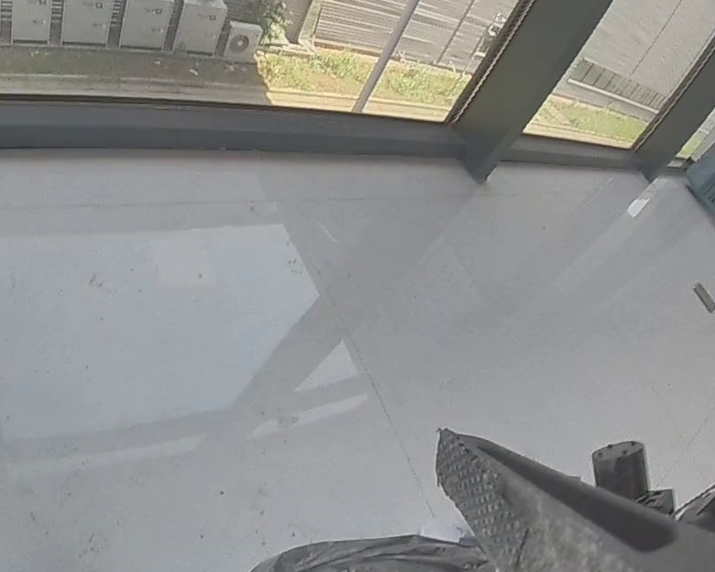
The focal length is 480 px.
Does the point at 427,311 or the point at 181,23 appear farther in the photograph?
the point at 427,311

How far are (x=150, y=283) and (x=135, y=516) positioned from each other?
34.0cm

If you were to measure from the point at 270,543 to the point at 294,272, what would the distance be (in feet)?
1.45

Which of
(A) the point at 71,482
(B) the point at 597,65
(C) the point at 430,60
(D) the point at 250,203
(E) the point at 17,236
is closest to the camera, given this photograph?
(A) the point at 71,482

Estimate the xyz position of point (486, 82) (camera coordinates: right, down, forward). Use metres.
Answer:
(0.363, -0.516, 1.227)

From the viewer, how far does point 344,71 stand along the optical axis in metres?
0.99

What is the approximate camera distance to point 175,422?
1.898 ft

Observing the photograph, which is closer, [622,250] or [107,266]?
[107,266]

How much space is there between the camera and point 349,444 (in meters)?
0.70

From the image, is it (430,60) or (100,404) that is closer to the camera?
(100,404)

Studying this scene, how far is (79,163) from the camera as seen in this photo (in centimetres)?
73.0

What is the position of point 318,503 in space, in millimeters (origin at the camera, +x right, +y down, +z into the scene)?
(-39, 287, 622)

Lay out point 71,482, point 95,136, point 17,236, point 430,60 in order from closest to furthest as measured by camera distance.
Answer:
point 71,482 < point 17,236 < point 95,136 < point 430,60

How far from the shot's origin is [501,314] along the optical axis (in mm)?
1070

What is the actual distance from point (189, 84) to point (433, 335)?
26.10 inches

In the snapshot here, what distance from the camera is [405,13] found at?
0.94 meters

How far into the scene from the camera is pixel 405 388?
0.82m

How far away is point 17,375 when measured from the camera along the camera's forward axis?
490 mm

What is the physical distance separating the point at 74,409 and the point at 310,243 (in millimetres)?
523

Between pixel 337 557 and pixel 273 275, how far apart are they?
0.53 meters

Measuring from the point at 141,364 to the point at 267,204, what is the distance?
1.395ft

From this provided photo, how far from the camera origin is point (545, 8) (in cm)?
105.5

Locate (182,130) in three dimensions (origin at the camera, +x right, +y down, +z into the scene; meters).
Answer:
(-0.321, -0.293, 0.827)
